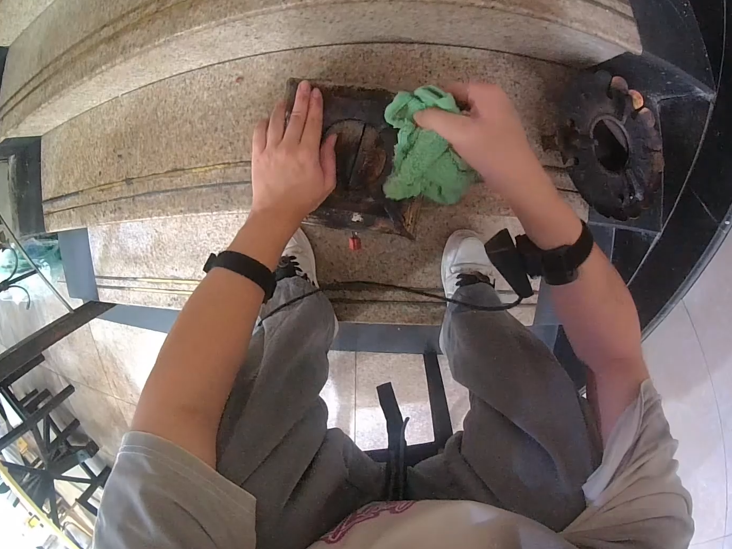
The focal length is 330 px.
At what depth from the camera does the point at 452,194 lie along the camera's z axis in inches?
12.45

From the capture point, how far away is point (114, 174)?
487 mm

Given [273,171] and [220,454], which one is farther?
[273,171]

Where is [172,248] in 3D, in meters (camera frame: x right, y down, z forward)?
(-0.475, -0.065, 0.699)

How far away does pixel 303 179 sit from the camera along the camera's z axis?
1.117ft

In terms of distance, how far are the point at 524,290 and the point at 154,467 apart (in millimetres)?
358

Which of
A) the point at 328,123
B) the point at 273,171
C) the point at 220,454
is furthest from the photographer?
the point at 328,123

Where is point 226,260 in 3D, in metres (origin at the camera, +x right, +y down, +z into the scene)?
(-0.143, -0.014, 0.314)

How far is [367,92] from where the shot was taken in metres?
0.37

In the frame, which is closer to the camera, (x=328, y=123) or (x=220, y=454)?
(x=220, y=454)

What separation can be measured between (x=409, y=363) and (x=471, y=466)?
2.285 feet

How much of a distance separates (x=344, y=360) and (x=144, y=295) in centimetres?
62.1

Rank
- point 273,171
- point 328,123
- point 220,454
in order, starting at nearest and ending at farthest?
point 220,454
point 273,171
point 328,123

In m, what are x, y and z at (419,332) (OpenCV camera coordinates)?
(0.152, 0.162, 0.905)

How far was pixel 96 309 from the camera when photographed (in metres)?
0.81

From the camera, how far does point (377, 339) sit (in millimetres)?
929

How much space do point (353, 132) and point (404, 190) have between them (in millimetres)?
137

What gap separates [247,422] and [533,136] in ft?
1.74

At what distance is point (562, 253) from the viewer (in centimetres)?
24.4

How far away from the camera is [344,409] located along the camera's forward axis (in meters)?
1.01

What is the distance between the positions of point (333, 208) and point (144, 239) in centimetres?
60.5

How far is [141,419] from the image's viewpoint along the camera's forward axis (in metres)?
0.19
